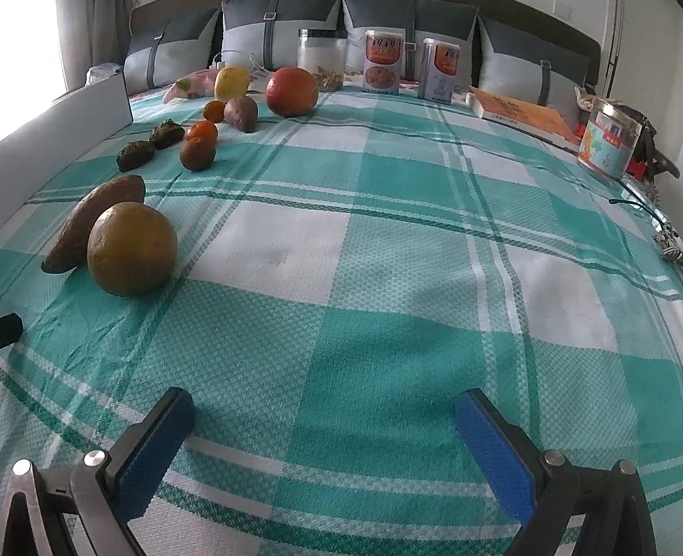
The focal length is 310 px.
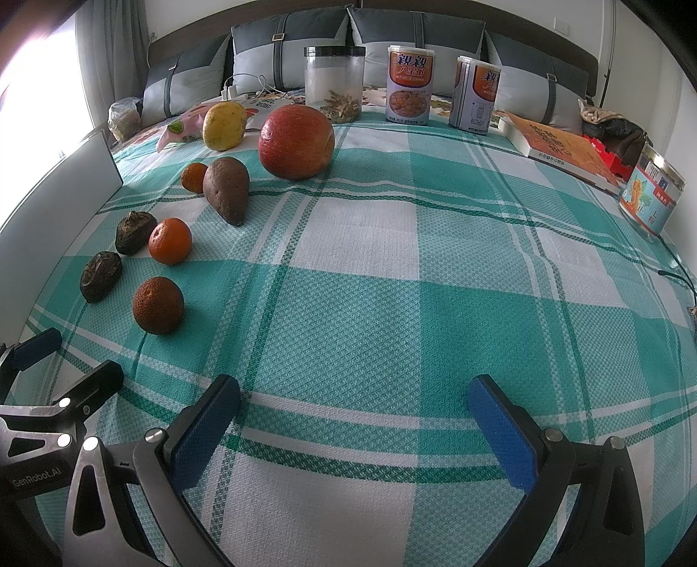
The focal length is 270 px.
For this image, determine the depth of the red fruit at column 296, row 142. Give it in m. approximately 0.170 meters
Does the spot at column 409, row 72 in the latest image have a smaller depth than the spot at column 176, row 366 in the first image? no
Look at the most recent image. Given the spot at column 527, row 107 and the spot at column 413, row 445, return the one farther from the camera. the spot at column 527, row 107
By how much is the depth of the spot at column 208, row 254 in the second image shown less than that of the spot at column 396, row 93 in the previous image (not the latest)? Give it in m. 0.307 meters
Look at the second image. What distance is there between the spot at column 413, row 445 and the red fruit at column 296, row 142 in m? approximately 0.201 meters
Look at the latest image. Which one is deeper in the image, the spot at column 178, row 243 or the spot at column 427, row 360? the spot at column 178, row 243
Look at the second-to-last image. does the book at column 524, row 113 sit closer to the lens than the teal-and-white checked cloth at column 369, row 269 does no
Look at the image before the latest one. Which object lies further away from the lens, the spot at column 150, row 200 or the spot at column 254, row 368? the spot at column 150, row 200
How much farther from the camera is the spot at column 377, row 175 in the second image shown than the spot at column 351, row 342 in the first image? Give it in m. 0.086 meters
